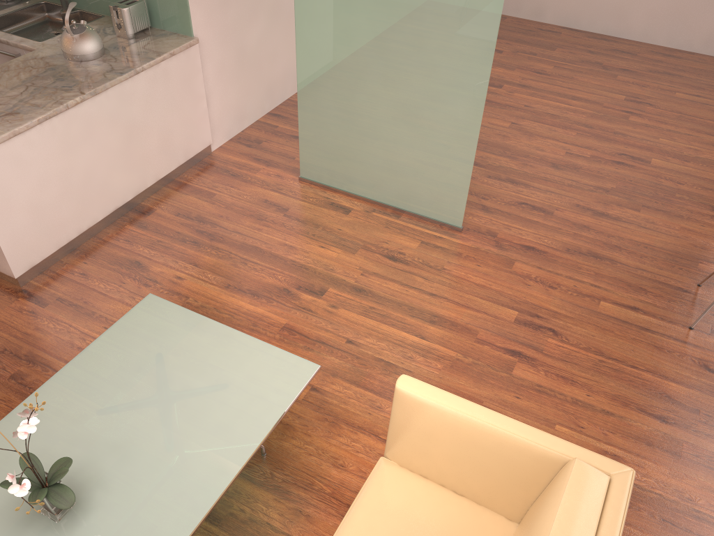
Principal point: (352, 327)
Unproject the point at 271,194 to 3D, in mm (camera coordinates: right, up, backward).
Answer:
(-599, 988, -4559)

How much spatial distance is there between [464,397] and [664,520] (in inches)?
42.2

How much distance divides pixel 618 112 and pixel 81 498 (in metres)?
5.57

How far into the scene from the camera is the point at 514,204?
4555mm

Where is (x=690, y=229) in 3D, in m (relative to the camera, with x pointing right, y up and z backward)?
(2.41, 0.70, -4.39)

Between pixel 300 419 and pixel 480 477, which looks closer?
pixel 480 477

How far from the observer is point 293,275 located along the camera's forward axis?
3909 millimetres

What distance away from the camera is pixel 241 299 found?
12.3 ft

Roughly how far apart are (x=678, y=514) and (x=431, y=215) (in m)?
2.43

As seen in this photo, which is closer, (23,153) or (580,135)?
(23,153)

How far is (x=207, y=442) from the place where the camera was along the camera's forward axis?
2335 mm

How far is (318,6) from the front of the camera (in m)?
3.77

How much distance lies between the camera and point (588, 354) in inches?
137

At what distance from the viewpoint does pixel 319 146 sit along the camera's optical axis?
4.43 m

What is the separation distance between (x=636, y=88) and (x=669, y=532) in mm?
4884

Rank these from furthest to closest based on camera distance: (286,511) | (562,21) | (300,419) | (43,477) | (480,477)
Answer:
(562,21) → (300,419) → (286,511) → (480,477) → (43,477)

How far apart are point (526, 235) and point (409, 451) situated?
240cm

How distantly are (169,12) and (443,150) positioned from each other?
7.09 ft

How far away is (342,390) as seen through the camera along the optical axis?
3254 mm

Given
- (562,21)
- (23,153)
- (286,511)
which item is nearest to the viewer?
(286,511)

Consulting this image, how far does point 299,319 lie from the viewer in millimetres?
3627

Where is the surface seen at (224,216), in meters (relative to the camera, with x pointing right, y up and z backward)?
(-0.90, 0.78, -4.34)
